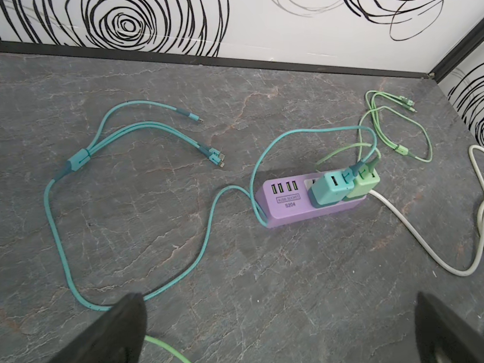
**Question:** Sweeping the green adapter at (362, 181) farther from the lilac plastic power strip at (286, 210): fingers go on which side of the green adapter at (362, 181), right or left, in the camera view?
**Answer:** Left

**Question:** Is it accurate to tell a viewer of this photo that the lilac plastic power strip at (286, 210) sits on the left side of the green adapter at (362, 181)?
**Answer:** Yes

**Question:** If the image is split into two equal columns numbered 0 and 1 from the left, which holds the teal adapter at (331, 189), column 1 or column 0?
**Answer:** Column 1

**Question:** In a per-half count of items, which half's total, left or right, does the teal adapter at (331, 189) not add to?
**Answer:** Left

